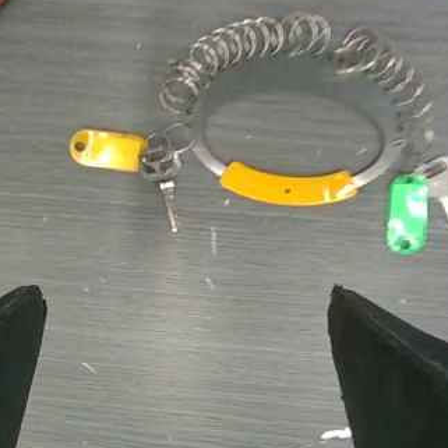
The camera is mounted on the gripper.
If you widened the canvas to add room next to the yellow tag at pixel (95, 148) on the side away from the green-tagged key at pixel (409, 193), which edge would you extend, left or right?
left

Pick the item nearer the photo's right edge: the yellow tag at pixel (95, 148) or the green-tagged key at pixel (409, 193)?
the green-tagged key

